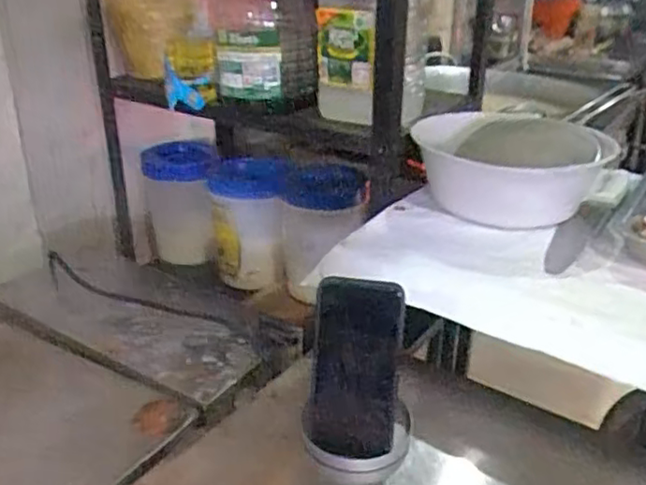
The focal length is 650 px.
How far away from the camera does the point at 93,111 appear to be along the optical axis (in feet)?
3.789

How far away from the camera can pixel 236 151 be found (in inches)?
50.72

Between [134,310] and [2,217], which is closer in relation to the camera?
[134,310]

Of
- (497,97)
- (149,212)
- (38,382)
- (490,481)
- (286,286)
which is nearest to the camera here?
(490,481)

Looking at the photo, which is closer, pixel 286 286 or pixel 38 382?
pixel 38 382

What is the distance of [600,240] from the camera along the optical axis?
832 millimetres

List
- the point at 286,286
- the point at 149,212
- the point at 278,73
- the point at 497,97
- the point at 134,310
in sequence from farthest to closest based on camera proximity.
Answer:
the point at 497,97
the point at 149,212
the point at 286,286
the point at 278,73
the point at 134,310

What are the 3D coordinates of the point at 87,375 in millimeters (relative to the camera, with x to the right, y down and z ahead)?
(-288, 163, 790)

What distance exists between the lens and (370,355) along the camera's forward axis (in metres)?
0.649

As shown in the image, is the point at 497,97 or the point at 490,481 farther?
the point at 497,97

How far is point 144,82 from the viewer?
1158 mm

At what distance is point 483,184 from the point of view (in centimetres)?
83.5

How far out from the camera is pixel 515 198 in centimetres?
84.5

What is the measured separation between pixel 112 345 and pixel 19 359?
0.428 ft

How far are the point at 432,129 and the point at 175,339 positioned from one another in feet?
1.648

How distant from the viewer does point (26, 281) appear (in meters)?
0.972

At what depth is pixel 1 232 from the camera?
1047 mm

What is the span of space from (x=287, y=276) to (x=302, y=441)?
0.656 meters

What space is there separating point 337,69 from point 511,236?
345mm

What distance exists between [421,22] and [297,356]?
0.520 m

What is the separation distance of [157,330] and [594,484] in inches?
21.61

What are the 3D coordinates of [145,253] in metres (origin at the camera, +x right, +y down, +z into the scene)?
(-0.395, 0.024, 1.436)

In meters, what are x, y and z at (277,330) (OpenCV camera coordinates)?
(-0.060, 0.115, 0.847)
